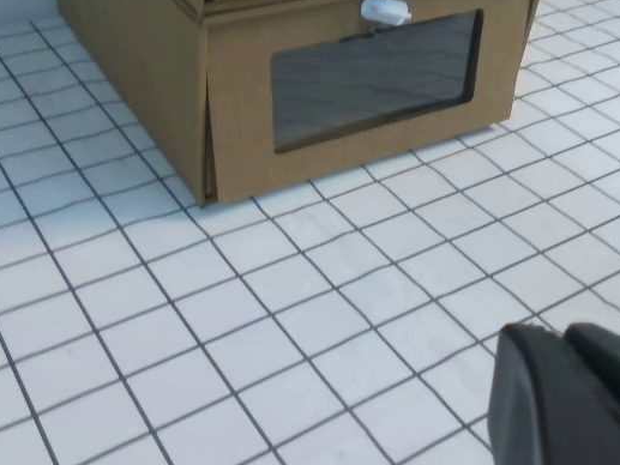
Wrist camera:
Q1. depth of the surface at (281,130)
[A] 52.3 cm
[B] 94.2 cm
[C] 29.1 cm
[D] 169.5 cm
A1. [A]

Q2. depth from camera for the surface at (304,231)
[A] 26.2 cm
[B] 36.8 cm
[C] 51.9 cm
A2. [C]

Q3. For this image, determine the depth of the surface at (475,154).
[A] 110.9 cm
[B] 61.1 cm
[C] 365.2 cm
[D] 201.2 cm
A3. [B]

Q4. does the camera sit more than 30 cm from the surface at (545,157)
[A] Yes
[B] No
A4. [A]

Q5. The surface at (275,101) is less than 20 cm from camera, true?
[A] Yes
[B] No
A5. [B]

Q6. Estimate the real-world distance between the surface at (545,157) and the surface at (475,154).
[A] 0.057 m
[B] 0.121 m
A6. [A]

